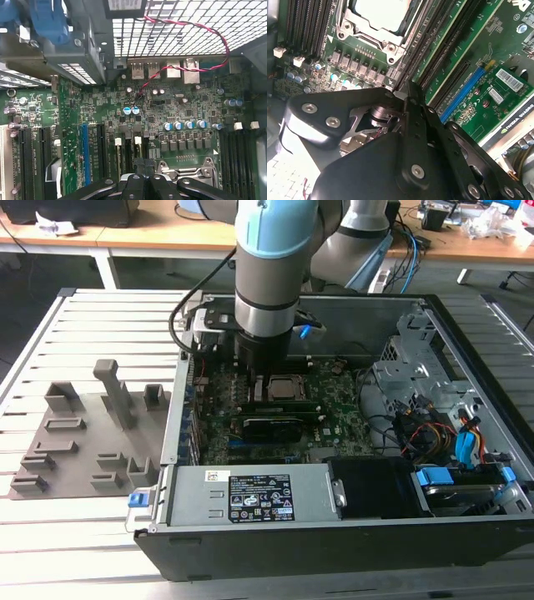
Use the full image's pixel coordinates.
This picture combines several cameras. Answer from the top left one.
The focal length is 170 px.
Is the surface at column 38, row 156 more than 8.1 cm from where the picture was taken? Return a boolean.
true
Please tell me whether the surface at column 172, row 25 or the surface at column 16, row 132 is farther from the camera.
surface at column 16, row 132
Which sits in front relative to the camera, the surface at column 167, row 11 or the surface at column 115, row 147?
surface at column 167, row 11
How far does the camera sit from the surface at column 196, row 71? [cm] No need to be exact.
17
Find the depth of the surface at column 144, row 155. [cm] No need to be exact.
19
